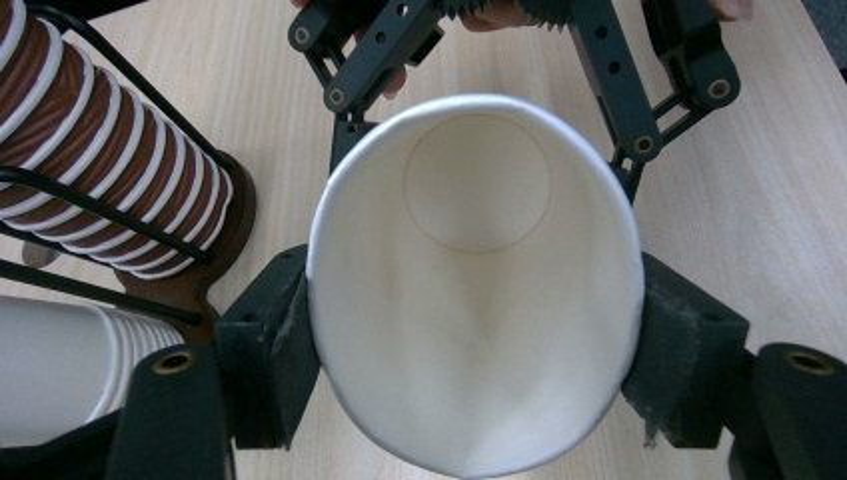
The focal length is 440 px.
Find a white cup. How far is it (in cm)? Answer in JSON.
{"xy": [474, 275], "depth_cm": 12.4}
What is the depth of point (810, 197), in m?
0.20
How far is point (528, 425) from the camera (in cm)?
8.6
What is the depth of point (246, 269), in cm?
26.6
